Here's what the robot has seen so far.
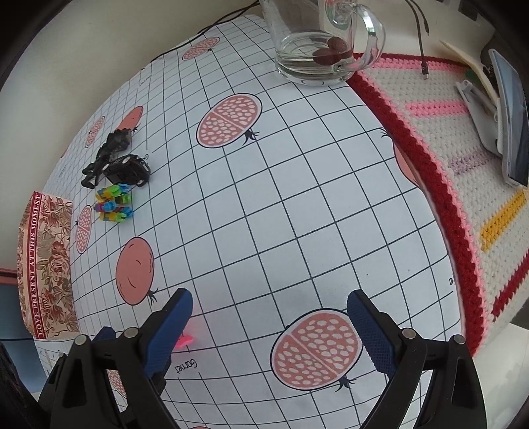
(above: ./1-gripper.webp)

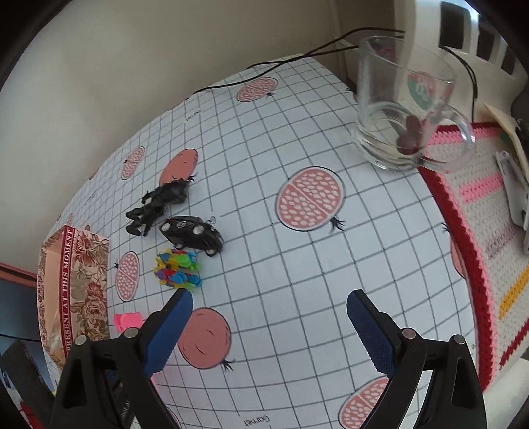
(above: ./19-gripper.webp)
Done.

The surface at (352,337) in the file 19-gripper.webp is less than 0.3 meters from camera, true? yes
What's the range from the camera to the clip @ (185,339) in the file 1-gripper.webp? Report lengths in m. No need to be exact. 0.16 meters
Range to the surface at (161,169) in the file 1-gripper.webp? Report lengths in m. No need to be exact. 0.22 meters
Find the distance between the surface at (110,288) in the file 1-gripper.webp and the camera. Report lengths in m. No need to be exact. 0.20 meters
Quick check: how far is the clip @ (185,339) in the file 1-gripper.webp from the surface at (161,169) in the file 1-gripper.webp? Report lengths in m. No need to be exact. 0.20 meters
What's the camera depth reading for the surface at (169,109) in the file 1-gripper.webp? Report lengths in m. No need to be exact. 0.25 meters
